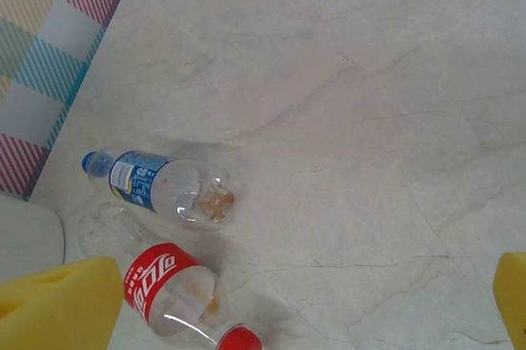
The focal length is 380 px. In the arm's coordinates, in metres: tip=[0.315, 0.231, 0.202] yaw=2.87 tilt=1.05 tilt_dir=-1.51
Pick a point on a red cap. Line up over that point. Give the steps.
Red cap: pixel (240, 345)
Going straight down, the gripper lands at: (451, 311)
Error right in the image ≈ -0.136 m
Error up in the image ≈ -0.019 m
Image right, in the arm's axes = (cos(yaw), sin(yaw)) = (cos(2.87), sin(2.87)) = (-0.963, 0.268)
Image up, in the arm's axes = (-sin(yaw), cos(yaw)) = (-0.268, -0.963)
Move = error right × image right + error up × image up = -0.136 × (-0.963, 0.268) + (-0.019) × (-0.268, -0.963) = (0.136, -0.018) m
Goal = tip + move = (0.315, 0.231) + (0.136, -0.018) = (0.451, 0.213) m
Length of the move = √(0.136² + (-0.018)²) = 0.137 m
Already lined up (within 0.02 m)? 0.137 ≥ 0.02, so no
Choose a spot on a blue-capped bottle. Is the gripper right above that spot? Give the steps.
Blue-capped bottle: pixel (183, 189)
Going straight down, the gripper lands at: (451, 311)
Error right in the image ≈ -0.193 m
Error up in the image ≈ 0.099 m
Image right, in the arm's axes = (cos(yaw), sin(yaw)) = (cos(2.87), sin(2.87)) = (-0.963, 0.268)
Image up, in the arm's axes = (-sin(yaw), cos(yaw)) = (-0.268, -0.963)
Move = error right × image right + error up × image up = -0.193 × (-0.963, 0.268) + 0.099 × (-0.268, -0.963) = (0.159, -0.147) m
Goal = tip + move = (0.315, 0.231) + (0.159, -0.147) = (0.474, 0.084) m
Length of the move = √(0.159² + (-0.147)²) = 0.217 m
Lined up (within 0.02 m)? 0.217 ≥ 0.02, so no
